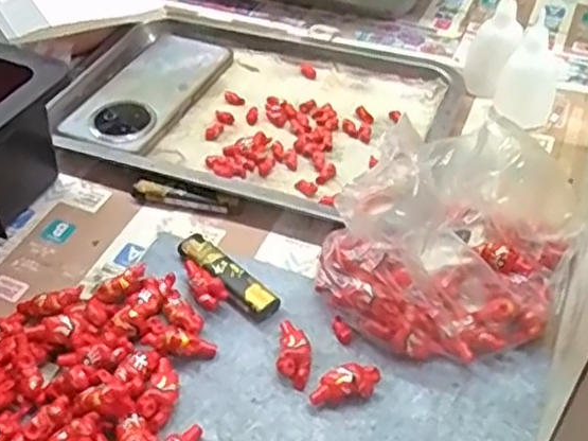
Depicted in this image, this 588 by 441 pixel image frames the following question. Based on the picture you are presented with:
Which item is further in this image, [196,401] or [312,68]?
[312,68]

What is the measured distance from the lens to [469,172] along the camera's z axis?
422 millimetres

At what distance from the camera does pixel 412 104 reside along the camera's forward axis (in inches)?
23.07

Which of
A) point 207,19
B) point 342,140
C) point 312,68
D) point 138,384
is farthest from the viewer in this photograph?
point 207,19

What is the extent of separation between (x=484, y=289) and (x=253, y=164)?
19.1 cm

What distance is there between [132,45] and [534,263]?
1.299ft

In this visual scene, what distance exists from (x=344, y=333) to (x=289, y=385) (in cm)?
4.6

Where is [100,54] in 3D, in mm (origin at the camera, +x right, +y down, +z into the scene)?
(-171, -146, 619)

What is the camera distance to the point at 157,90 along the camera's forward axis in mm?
580

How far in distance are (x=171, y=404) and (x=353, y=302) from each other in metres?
0.117

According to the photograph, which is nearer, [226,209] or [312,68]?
[226,209]

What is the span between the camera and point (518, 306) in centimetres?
41.5

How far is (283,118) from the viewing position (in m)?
0.570

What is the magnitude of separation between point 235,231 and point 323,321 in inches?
3.83

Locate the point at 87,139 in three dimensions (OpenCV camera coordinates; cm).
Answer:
(-15.8, -6.2, 53.9)

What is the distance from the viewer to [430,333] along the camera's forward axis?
411 mm

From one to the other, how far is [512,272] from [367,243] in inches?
4.02

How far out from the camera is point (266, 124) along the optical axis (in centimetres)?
56.7

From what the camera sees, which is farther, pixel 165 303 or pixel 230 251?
pixel 230 251

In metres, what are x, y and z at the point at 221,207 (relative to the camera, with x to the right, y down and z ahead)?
(-0.050, -0.009, 0.494)

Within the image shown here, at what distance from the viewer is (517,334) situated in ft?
1.352

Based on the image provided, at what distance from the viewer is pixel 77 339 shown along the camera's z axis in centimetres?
40.3

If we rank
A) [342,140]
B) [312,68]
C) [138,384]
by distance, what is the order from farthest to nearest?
[312,68], [342,140], [138,384]
